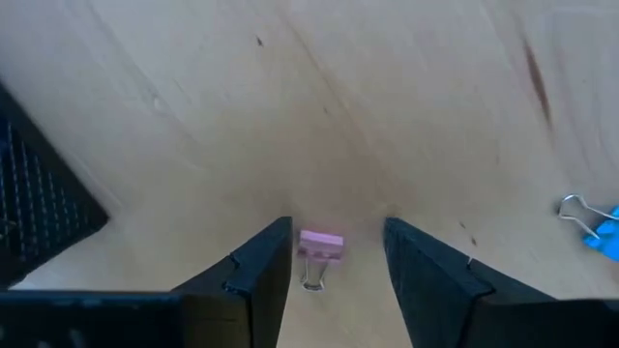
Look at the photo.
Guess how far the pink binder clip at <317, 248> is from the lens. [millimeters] Somewhere near 108 mm.
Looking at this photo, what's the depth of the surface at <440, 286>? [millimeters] Roughly 69 mm from the viewpoint.
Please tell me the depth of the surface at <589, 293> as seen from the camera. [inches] Looks like 4.2 in.
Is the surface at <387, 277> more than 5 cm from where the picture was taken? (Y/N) Y
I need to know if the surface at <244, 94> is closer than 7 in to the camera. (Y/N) Y
